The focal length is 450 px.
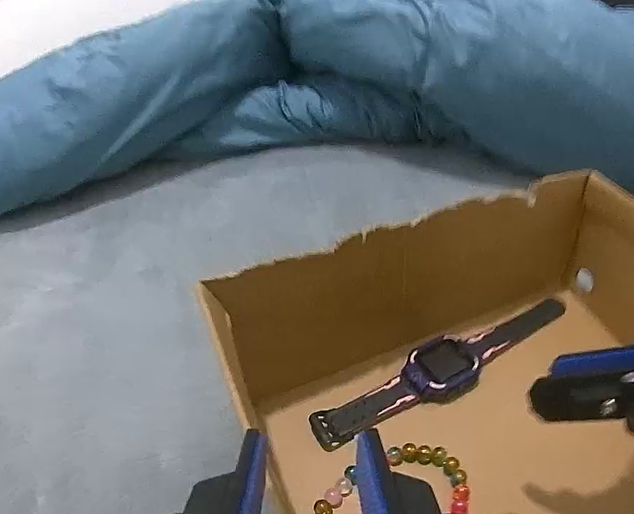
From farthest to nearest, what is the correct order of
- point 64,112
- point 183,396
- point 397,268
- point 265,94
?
point 265,94 > point 64,112 > point 183,396 > point 397,268

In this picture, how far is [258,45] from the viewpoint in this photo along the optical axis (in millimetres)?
561

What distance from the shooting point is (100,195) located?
1.908 feet

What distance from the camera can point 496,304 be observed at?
0.335m

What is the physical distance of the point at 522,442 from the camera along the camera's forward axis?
0.249 meters

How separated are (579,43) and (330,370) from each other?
0.421 meters

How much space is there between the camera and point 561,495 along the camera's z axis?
216mm

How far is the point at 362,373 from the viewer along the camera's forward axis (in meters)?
0.301

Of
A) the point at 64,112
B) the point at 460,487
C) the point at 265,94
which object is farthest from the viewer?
the point at 265,94

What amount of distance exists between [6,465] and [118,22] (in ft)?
4.696

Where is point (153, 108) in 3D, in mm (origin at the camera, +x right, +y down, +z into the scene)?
(-206, -199, 527)

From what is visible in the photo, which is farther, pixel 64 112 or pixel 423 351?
pixel 64 112

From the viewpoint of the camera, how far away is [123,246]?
471 millimetres

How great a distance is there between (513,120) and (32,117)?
587mm

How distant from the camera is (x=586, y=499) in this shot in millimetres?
211

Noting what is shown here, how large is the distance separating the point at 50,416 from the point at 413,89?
489mm

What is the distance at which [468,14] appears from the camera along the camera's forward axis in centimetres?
40.9

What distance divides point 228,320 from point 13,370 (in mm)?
257

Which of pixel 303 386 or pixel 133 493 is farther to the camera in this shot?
pixel 303 386

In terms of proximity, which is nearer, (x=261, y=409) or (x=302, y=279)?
(x=302, y=279)

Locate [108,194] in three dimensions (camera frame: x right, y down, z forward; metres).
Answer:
(-0.292, -0.098, 0.580)

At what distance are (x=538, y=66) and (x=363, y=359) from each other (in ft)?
1.152

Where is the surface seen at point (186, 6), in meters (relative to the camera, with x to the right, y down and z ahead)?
(-0.173, -0.356, 0.529)
